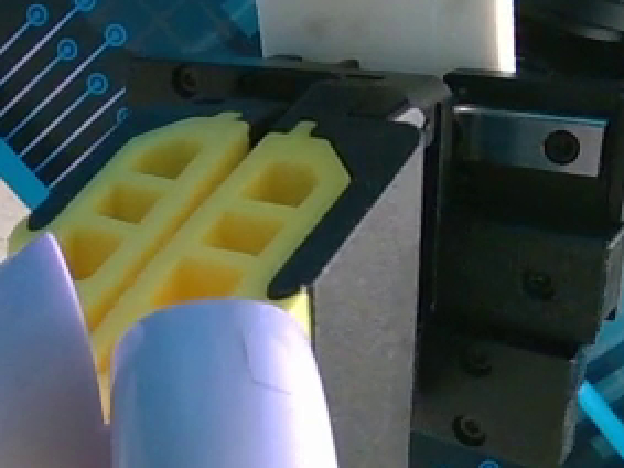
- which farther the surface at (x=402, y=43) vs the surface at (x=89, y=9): the surface at (x=89, y=9)
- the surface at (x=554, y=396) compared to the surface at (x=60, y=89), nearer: the surface at (x=554, y=396)
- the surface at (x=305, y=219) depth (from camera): 4.8 in
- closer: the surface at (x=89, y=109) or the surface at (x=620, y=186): the surface at (x=620, y=186)
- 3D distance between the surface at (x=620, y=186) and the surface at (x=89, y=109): 24.1 in
